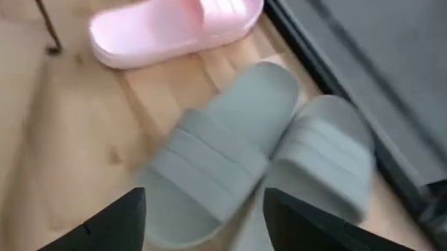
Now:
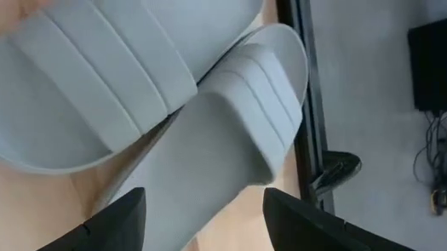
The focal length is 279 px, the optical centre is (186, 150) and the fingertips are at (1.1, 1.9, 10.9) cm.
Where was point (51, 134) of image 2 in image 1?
[181, 218]
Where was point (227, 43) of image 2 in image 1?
[283, 122]
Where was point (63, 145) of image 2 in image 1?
[189, 225]
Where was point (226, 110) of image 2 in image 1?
[297, 169]
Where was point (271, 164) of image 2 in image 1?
[352, 201]
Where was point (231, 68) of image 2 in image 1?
[290, 139]
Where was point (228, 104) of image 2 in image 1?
[297, 164]
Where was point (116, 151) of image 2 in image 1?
[224, 221]
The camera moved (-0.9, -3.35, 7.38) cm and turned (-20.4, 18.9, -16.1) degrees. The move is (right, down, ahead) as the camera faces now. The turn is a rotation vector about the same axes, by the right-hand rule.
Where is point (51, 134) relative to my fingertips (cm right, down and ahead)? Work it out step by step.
Match in image 1: (181, 218)
Lens distortion: small
Corrected for the turn = (181, 218) rotated by (20.4, -18.9, 16.1) degrees = (80, 101)
Shift in y = 101 - 134 = -33 px
Pixels from centre = 101 - 150 = -49 px
Depth = (focal length · move down - pixels from centre · move ahead) / shift = (279 · (-3.35) - (-49) · 7.38) / (-33) = (-934.65 - (-361.62)) / (-33) = -573.03 / (-33) = 17.4 cm
Right of the camera = (x - centre x) · depth / focal length = (51 - 186) · 17.4 / 279 = -8.4 cm
Down from the camera = (y - centre y) · depth / focal length = (134 - 150) · 17.4 / 279 = -1.0 cm
From the fingertips = (right, down, depth) - fingertips = (-8.4, -1.0, 17.4) - (1.1, 1.9, 10.9) = (-9.5, -2.9, 6.5) cm
Between the fingers? no
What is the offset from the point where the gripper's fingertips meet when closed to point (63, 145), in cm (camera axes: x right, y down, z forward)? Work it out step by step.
Match in image 1: (189, 225)
Lens distortion: small
Corrected for the turn = (189, 225) rotated by (20.4, -18.9, 16.1) degrees = (88, 110)
Shift in y = 110 - 145 = -35 px
Pixels from centre = 110 - 150 = -40 px
Depth = (focal length · move down - pixels from centre · move ahead) / shift = (279 · (-3.35) - (-40) · 7.38) / (-35) = (-934.65 - (-295.2)) / (-35) = -639.45 / (-35) = 18.3 cm
Right of the camera = (x - centre x) · depth / focal length = (63 - 186) · 18.3 / 279 = -8.1 cm
Down from the camera = (y - centre y) · depth / focal length = (145 - 150) · 18.3 / 279 = -0.3 cm
From the fingertips = (right, down, depth) - fingertips = (-8.1, -0.3, 18.3) - (1.1, 1.9, 10.9) = (-9.2, -2.2, 7.4) cm
Between the fingers? no
